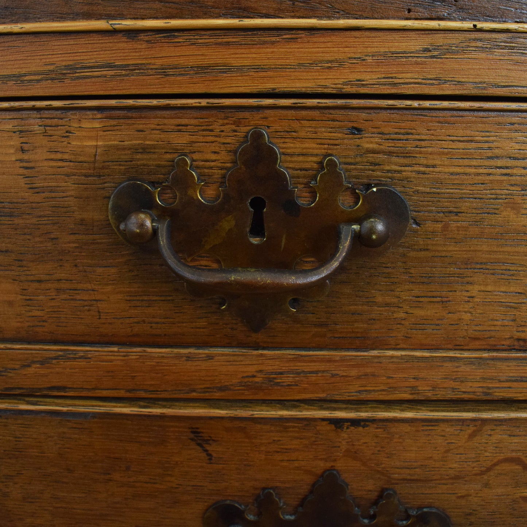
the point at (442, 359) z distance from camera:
23.7 cm
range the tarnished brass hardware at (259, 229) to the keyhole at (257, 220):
0.4 cm
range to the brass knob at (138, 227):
21.8 cm
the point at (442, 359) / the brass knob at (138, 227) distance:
12.9 cm
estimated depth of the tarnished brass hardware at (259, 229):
23.4 cm
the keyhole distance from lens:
23.3 cm
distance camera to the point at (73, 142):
22.6 cm
